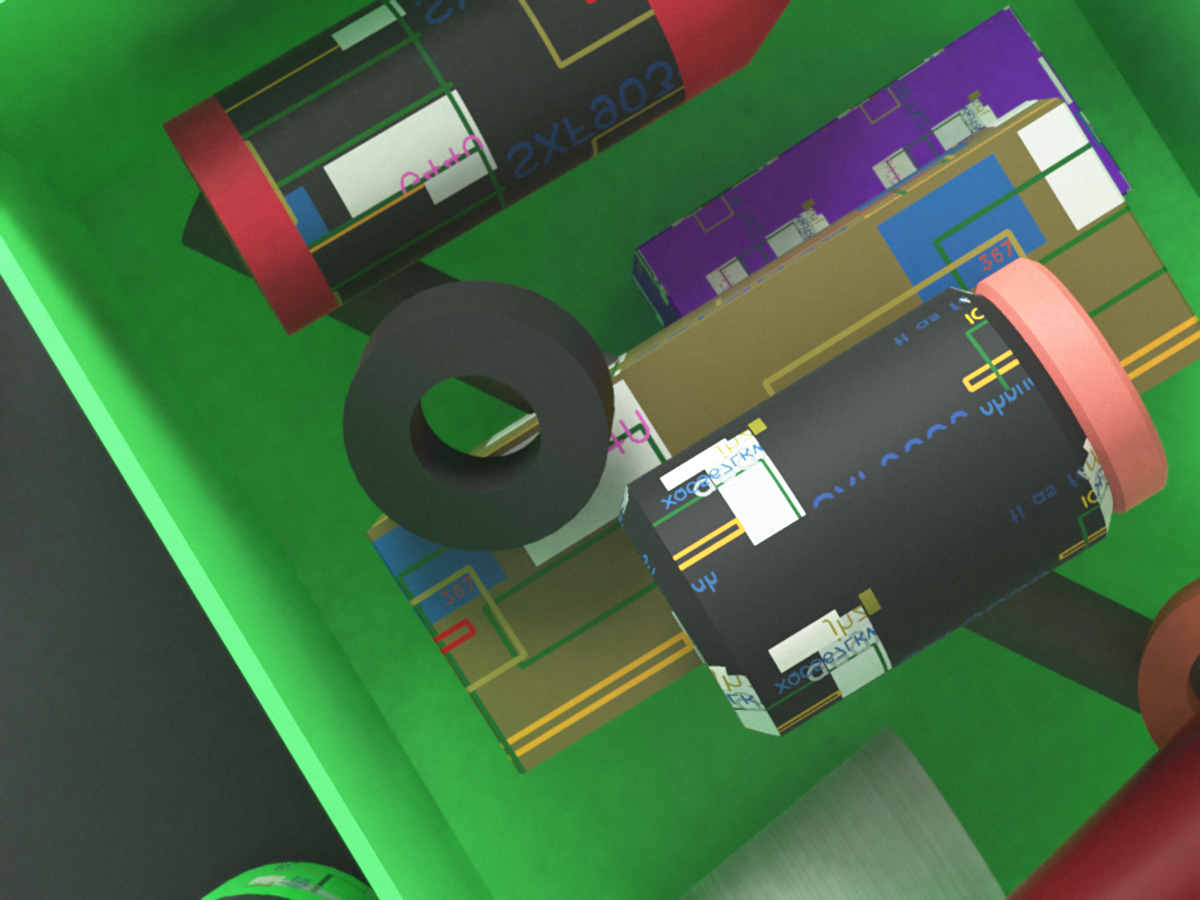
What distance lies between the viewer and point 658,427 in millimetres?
711

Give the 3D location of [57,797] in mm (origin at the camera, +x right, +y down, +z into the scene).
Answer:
(-162, 104, 845)

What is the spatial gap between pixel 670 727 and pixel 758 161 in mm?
173

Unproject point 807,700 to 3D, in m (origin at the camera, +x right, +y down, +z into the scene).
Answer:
(0.048, 0.058, 0.651)

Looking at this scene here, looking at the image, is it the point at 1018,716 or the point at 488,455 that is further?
the point at 1018,716

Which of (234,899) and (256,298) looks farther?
(256,298)

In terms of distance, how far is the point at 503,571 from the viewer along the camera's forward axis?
28.20 inches

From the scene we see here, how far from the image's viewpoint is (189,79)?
31.16 inches

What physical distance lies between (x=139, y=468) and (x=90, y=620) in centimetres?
22.8

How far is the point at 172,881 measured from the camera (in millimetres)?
844

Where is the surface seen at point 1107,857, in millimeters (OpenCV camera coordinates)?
(122, 98, 677)

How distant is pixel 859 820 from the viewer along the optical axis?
0.773m

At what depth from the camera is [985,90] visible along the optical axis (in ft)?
2.579

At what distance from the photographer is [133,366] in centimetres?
74.5

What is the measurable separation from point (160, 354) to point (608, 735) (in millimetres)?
175

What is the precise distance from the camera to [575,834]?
33.14 inches

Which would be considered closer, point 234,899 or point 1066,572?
point 234,899

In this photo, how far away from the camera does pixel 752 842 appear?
79.5 cm

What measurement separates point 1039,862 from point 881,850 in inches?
3.71

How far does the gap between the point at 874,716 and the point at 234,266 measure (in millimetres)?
235

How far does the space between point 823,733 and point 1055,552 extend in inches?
8.00
